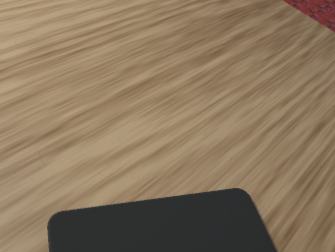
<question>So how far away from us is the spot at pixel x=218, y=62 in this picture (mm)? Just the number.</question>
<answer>402</answer>
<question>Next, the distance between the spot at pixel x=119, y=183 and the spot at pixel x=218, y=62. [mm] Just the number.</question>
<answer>212</answer>
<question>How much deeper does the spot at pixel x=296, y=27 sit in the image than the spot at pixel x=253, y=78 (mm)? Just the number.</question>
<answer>116</answer>
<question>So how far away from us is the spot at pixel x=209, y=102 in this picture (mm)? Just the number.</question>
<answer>349</answer>
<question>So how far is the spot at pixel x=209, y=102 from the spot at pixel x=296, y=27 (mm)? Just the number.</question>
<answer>254</answer>
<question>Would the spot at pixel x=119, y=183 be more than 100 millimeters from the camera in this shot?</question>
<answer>Yep</answer>
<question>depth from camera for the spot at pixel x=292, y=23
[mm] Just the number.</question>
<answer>520</answer>
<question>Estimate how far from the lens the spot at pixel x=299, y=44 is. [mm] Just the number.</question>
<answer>480</answer>
